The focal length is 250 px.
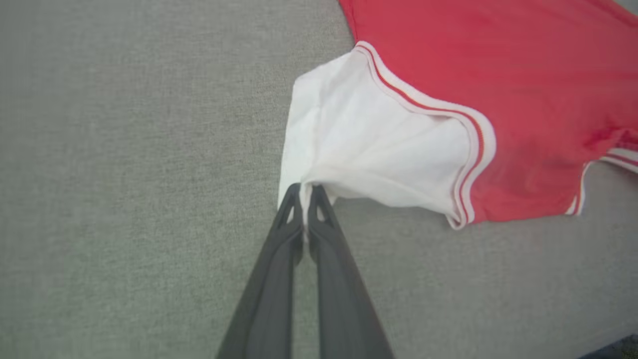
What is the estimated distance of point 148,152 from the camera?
0.503 ft

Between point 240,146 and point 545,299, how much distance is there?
20.8 cm

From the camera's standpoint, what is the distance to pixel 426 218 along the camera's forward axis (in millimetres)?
148

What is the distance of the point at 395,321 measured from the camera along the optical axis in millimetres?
131

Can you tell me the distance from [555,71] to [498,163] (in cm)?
11.7

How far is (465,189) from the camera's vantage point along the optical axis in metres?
0.15

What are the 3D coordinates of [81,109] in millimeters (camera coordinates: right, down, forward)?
(-167, -44, 165)

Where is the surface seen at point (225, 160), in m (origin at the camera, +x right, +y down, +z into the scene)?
(-0.057, -0.007, 0.153)

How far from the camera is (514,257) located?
143 mm

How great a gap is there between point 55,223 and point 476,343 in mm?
251

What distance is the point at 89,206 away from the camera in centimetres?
14.0

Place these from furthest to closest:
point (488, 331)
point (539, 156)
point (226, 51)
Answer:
point (226, 51)
point (539, 156)
point (488, 331)

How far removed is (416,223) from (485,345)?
7.5 centimetres

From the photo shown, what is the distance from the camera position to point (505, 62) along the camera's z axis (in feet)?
0.63

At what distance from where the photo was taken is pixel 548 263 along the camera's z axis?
0.470 ft

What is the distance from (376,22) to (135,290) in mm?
251

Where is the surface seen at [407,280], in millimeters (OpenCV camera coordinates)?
(51, 62, 137)

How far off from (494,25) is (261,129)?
8.81 inches

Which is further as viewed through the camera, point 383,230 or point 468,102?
point 468,102

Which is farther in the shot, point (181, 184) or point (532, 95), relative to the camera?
point (532, 95)

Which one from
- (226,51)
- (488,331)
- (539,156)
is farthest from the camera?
(226,51)

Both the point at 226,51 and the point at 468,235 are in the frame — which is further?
the point at 226,51

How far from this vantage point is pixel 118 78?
17.6cm
